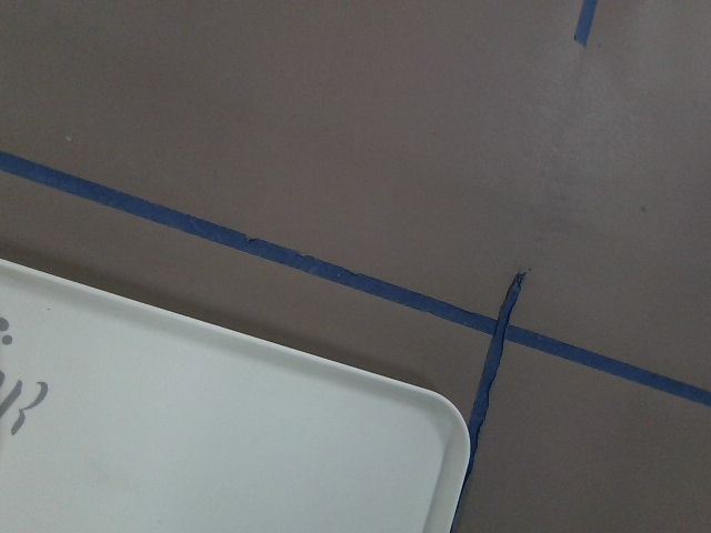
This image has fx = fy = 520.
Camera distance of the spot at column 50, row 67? 28.3 centimeters
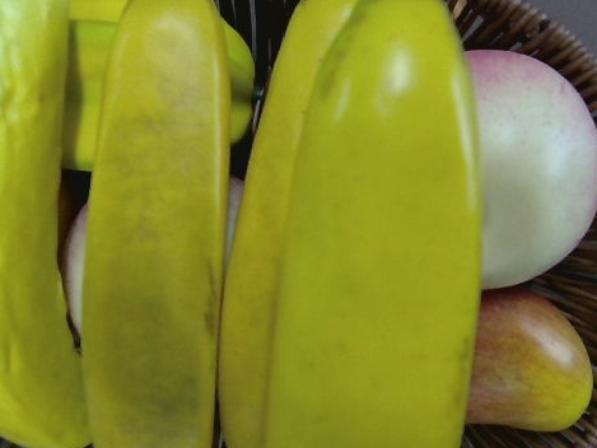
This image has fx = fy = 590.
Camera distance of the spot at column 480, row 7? 21.2 centimeters
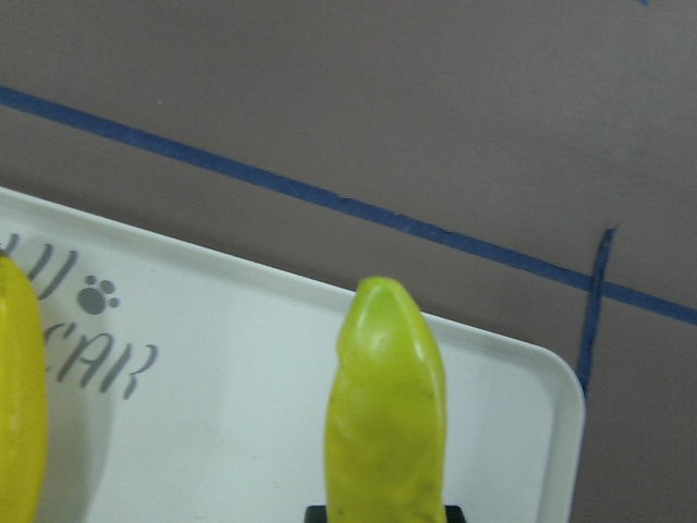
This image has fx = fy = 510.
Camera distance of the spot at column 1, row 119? 26.1 centimeters
